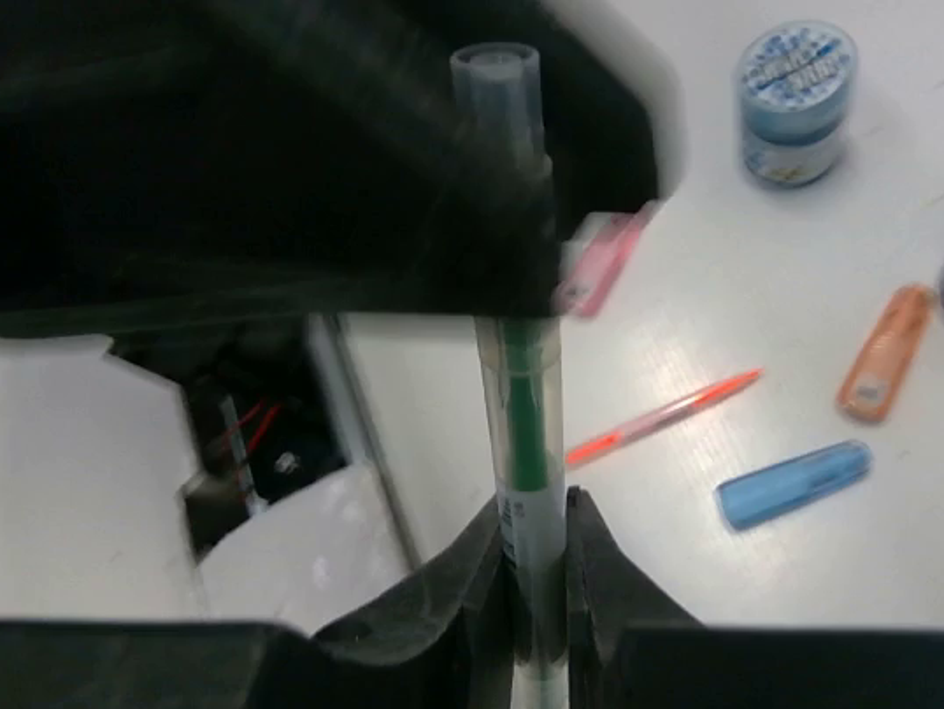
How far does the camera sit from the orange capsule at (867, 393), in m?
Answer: The depth is 0.377 meters.
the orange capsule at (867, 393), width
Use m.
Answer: 0.024 meters
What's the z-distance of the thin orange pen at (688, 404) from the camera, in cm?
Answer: That's 41.2 centimeters.
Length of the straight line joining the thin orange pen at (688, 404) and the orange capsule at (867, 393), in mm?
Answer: I'd say 99 millimeters.
